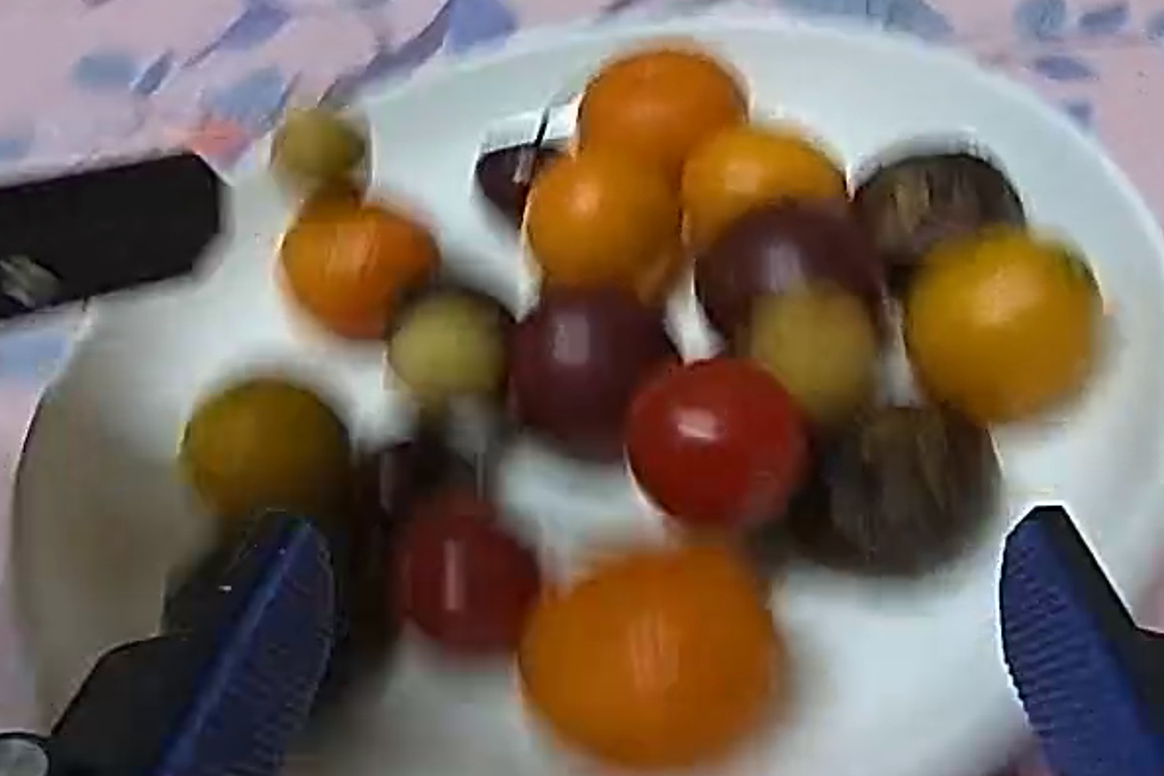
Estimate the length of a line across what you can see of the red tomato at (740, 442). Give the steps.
Real size ~ 3.1 cm
Edges: (626, 442), (808, 442)
Size in the image = 808 - 626 = 182 px
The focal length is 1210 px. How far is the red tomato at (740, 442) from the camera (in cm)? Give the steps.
Distance from the camera = focal length * real size / size in the image = 1210 * 3.1 / 182 = 20.6 cm
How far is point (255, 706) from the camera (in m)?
0.094
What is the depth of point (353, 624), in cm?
20.8
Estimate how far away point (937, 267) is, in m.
0.233
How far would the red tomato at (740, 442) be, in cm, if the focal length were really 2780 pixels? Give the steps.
Distance from the camera = focal length * real size / size in the image = 2780 * 3.1 / 182 = 47.4 cm
